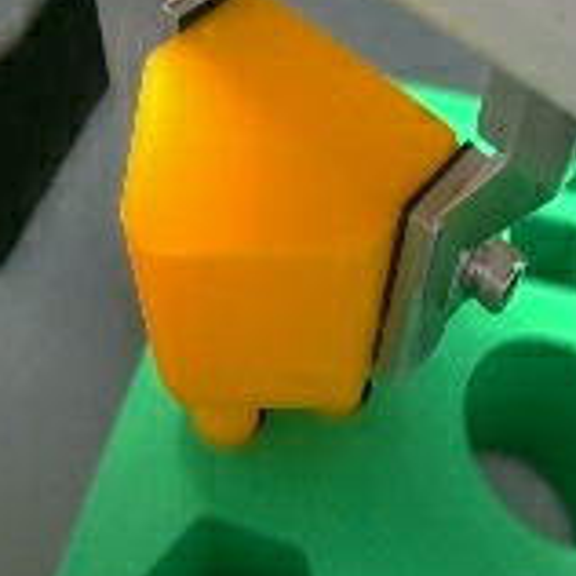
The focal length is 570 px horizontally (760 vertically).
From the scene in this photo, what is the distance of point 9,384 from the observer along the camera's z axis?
221 millimetres

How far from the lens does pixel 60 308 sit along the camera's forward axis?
9.57 inches

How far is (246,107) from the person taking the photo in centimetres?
12.5

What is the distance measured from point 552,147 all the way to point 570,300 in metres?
0.110

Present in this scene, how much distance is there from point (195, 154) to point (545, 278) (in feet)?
0.521

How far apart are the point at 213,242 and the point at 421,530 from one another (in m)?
0.081

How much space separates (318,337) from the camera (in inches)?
4.74

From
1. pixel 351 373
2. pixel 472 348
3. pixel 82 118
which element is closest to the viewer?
pixel 351 373

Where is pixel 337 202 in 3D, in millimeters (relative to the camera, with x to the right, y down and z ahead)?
(9, -12, 114)

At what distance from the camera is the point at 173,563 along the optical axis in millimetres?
143

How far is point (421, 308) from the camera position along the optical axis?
0.118 m

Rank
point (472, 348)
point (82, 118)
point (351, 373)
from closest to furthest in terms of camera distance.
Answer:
point (351, 373) → point (472, 348) → point (82, 118)

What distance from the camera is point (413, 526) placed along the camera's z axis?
14.5cm

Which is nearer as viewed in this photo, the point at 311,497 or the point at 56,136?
the point at 311,497

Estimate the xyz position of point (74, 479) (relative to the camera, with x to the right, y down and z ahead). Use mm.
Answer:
(-78, 52, 201)

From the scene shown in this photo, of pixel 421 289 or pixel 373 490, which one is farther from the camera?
pixel 373 490

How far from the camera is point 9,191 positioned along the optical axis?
25.0 cm

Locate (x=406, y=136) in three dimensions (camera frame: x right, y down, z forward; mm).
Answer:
(24, -23, 122)

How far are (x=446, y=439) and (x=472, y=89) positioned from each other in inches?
8.86

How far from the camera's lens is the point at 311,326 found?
0.388 feet

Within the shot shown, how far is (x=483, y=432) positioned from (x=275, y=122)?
12.6 cm

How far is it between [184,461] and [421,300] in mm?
73

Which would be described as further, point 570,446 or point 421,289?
point 570,446
